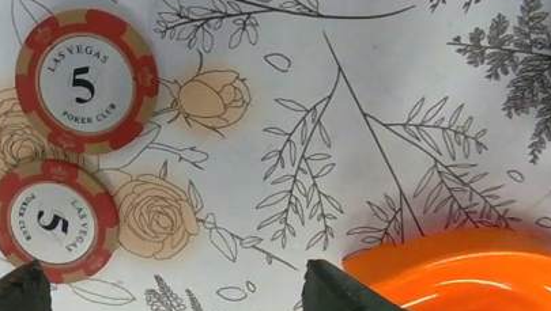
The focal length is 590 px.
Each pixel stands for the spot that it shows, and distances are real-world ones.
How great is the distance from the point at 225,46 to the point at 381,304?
80mm

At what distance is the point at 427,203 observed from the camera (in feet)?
0.564

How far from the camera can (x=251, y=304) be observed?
17.9cm

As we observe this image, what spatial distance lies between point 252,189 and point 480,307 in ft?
0.226

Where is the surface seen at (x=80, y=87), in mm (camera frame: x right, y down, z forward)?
(-53, -19, 156)

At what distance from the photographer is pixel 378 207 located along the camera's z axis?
17.2 cm

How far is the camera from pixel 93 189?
16.4 centimetres

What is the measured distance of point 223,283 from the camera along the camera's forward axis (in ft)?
0.581

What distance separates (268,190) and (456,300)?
0.058 m

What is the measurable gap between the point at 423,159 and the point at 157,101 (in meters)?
0.074

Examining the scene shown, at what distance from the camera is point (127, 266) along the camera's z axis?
0.572 feet

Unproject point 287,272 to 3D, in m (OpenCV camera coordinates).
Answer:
(0.003, 0.035, 0.177)

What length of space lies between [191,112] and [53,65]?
0.039 meters

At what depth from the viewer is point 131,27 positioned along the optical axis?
15.3 centimetres

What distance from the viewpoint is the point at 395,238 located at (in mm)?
175

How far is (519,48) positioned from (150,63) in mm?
94

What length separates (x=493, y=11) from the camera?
0.159 m

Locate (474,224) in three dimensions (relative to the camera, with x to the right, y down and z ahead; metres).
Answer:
(0.055, 0.020, 0.174)
